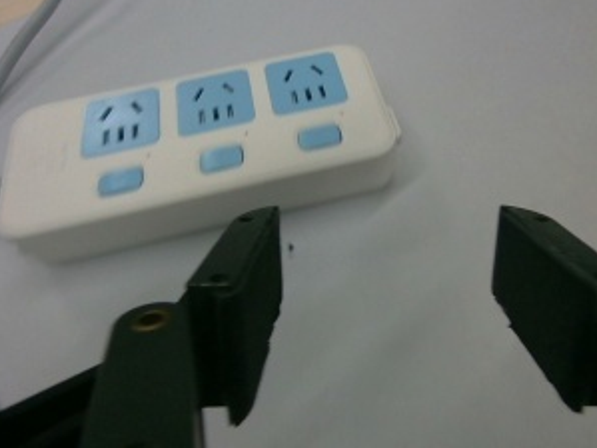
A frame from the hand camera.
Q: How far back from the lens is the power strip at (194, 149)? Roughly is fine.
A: about 7 in
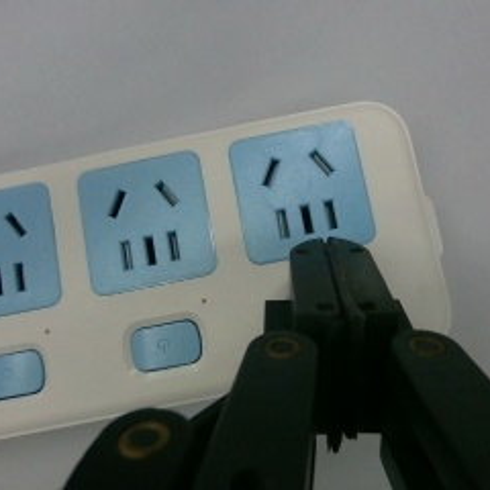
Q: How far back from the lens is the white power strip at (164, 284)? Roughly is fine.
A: about 5 in
